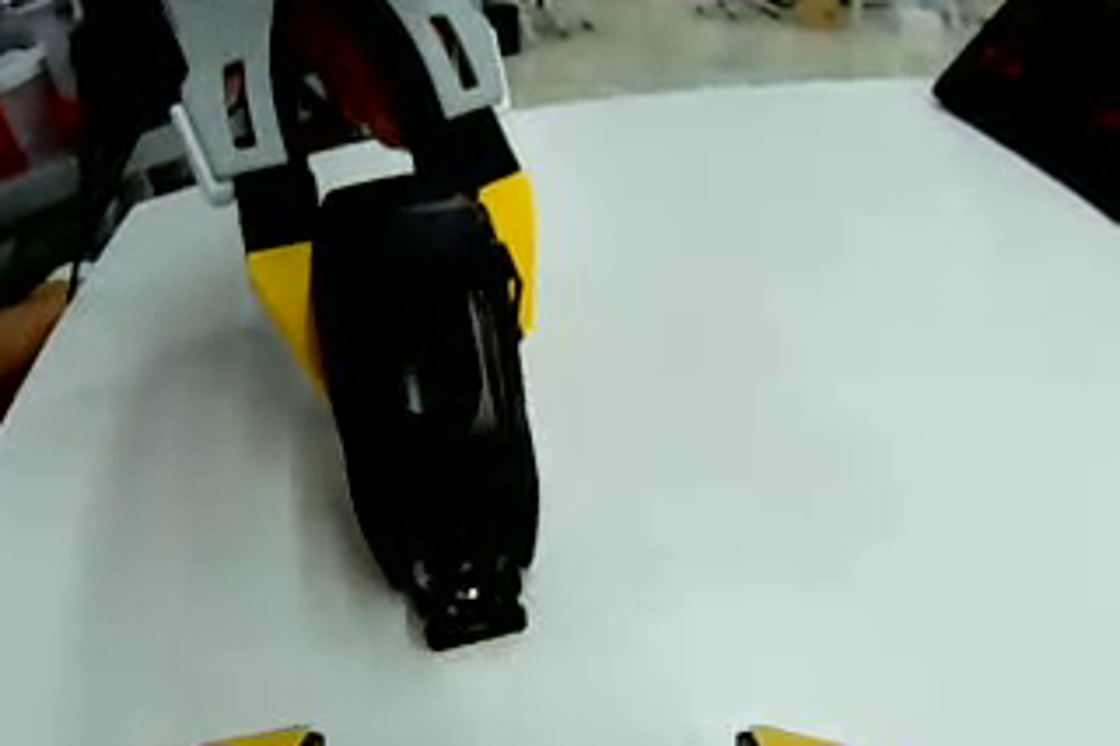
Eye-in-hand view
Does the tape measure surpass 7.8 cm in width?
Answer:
No.
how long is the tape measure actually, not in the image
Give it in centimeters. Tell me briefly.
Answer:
About 11.1 cm, I think.
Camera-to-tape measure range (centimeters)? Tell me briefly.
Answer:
Depth: 16.1 cm.
